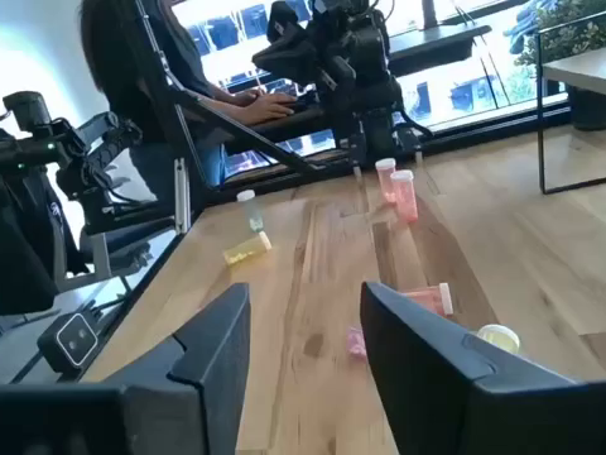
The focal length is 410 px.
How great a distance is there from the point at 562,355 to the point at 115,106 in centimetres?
97.8

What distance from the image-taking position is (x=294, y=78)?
1.912ft

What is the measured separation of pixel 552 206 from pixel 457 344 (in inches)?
18.57

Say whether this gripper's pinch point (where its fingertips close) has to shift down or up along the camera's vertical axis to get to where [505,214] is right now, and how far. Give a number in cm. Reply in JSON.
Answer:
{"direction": "up", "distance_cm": 3.4}

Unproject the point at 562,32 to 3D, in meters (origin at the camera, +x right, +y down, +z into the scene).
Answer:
(0.335, -0.253, 0.550)

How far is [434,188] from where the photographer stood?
59.5cm

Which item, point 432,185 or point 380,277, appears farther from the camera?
point 432,185

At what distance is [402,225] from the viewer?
522 mm

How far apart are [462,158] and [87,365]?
1.972ft

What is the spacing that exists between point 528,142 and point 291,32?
403 mm

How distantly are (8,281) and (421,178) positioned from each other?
1.470 metres

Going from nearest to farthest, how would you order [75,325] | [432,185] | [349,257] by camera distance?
[75,325] → [349,257] → [432,185]

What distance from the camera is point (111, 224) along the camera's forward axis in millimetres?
842

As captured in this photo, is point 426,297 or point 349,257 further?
point 349,257

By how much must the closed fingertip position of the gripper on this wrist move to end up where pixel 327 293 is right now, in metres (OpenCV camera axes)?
(0.022, 0.050, 0.320)

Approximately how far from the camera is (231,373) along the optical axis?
0.250 feet

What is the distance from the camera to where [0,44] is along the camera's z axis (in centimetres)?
244.0

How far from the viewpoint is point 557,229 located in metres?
0.429

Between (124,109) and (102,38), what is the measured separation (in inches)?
6.15

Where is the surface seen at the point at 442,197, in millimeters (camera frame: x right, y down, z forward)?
(186, -40, 562)

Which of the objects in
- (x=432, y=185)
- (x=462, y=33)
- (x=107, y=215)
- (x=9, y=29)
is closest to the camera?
(x=432, y=185)

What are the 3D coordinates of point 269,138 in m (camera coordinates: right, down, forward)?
(-0.072, -0.187, 0.857)

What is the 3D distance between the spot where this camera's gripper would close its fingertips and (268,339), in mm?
292

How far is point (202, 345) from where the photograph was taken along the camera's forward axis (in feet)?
0.224

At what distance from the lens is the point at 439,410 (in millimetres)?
69

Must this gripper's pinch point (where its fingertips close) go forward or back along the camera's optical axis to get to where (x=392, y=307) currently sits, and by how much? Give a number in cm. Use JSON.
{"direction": "back", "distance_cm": 2.2}

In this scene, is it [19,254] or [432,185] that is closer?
[432,185]
